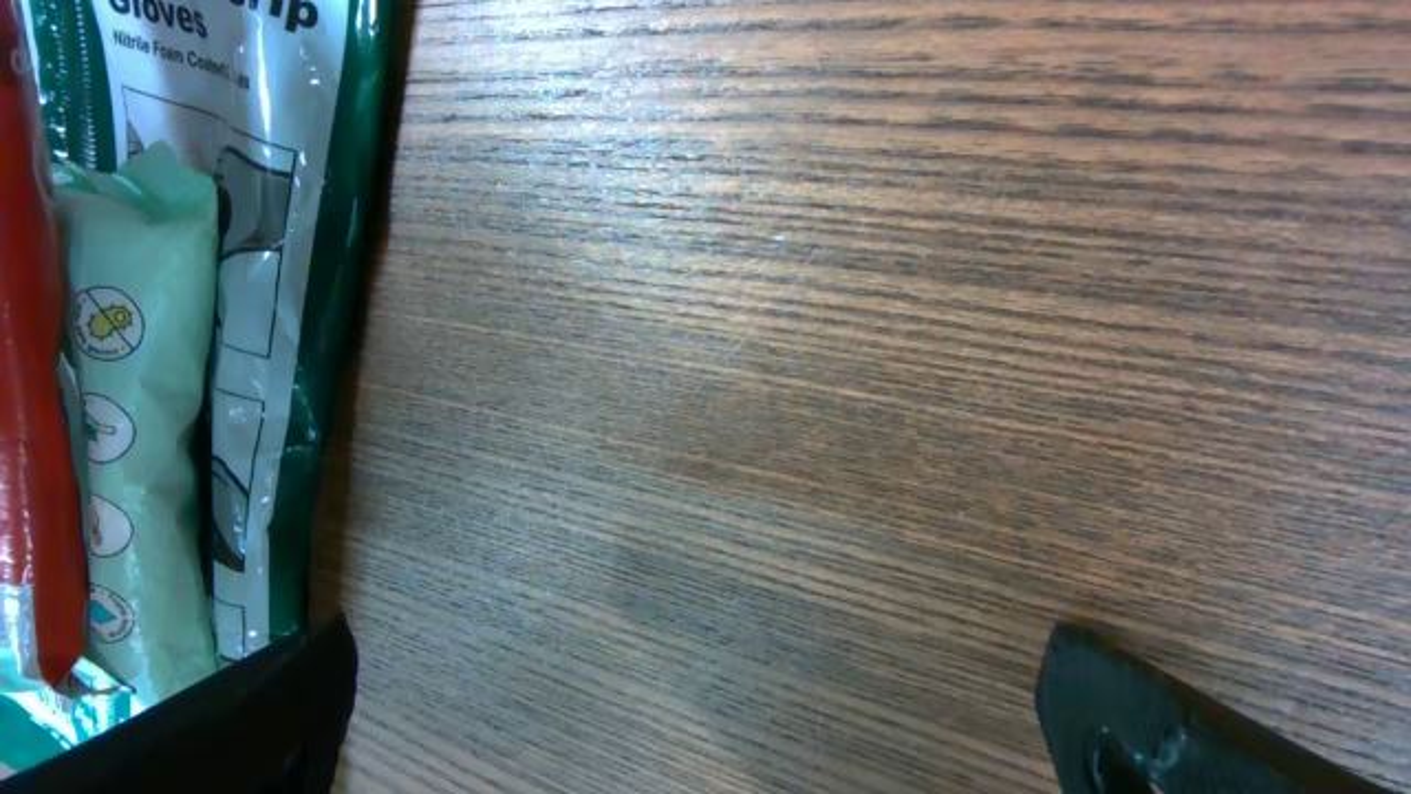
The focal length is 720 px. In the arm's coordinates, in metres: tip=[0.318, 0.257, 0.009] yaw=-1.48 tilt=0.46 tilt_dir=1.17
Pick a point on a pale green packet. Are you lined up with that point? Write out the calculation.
Pale green packet: pixel (139, 210)
Spot straight below the gripper: (752, 587)
Error right in the picture ≈ -0.107 m
Error up in the picture ≈ 0.059 m
Picture right, in the arm's axes = (cos(yaw), sin(yaw)) = (cos(-1.48), sin(-1.48)) = (0.091, -0.996)
Picture up, in the arm's axes = (-sin(yaw), cos(yaw)) = (0.996, 0.091)
Move = error right × picture right + error up × picture up = -0.107 × (0.091, -0.996) + 0.059 × (0.996, 0.091) = (0.049, 0.112) m
New position = tip + move = (0.318, 0.257) + (0.049, 0.112) = (0.367, 0.369) m
Distance to move = √(0.049² + 0.112²) = 0.122 m
Lined up (within 0.02 m)? 0.122 ≥ 0.02, so no
